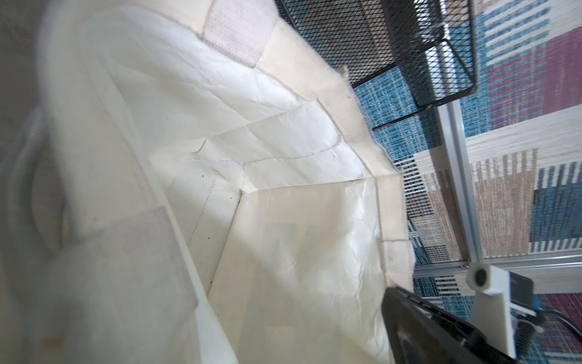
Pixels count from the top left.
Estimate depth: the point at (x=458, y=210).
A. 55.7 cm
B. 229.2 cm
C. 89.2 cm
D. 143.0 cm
A

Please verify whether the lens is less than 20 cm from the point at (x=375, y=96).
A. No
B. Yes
A

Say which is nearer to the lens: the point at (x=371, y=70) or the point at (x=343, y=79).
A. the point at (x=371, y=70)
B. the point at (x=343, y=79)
B

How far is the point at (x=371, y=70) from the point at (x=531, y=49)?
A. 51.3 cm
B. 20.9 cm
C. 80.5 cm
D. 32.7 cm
B

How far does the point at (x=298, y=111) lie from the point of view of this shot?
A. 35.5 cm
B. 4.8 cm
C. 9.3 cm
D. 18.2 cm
D

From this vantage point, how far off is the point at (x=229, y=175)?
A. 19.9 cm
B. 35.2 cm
B

